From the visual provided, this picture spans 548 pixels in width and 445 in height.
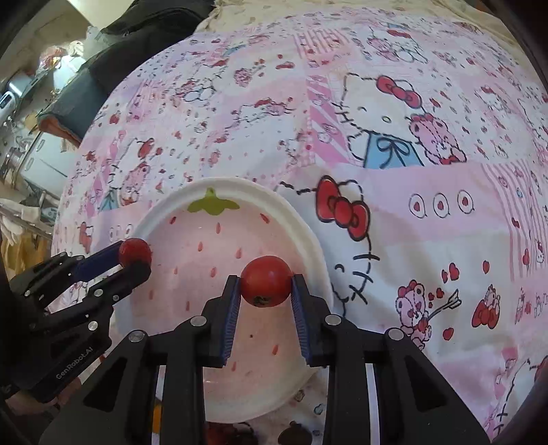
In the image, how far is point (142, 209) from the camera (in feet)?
0.655

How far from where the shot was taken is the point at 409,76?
15.1 centimetres

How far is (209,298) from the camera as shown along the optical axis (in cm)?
16.4

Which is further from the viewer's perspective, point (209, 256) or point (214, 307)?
point (209, 256)

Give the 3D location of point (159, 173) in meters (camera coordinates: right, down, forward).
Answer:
(-0.120, -0.062, 0.213)

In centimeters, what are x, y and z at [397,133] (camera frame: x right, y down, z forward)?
(11.0, -7.8, 13.8)

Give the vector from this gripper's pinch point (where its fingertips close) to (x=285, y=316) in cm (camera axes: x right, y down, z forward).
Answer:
(1.2, 2.5, 0.7)

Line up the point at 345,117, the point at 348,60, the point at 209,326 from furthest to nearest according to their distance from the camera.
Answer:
the point at 348,60 → the point at 345,117 → the point at 209,326

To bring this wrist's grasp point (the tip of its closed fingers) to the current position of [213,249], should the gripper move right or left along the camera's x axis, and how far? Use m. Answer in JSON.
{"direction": "left", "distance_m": 0.045}

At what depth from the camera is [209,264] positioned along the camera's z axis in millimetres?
174

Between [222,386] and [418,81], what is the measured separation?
0.351m

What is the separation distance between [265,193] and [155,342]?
0.120 metres

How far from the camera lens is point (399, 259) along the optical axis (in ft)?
0.375

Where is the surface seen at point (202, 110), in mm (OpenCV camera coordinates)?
(-84, -157, 244)

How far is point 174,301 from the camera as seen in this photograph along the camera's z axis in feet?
0.566

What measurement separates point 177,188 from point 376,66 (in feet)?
0.870

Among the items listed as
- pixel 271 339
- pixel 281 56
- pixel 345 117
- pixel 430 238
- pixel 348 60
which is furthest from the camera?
pixel 281 56

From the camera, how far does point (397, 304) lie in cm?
10.9

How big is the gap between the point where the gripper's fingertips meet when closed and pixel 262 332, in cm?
4.2

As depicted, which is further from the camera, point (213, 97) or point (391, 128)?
point (213, 97)

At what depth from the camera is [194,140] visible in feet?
0.721

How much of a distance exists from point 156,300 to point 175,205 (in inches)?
3.69

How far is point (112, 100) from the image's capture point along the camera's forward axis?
288mm

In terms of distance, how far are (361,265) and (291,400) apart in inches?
4.12

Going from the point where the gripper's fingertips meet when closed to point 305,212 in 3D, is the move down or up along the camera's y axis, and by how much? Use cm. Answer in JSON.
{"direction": "up", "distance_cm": 4.7}

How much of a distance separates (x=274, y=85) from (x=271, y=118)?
7.2 cm

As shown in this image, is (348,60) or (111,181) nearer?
(348,60)
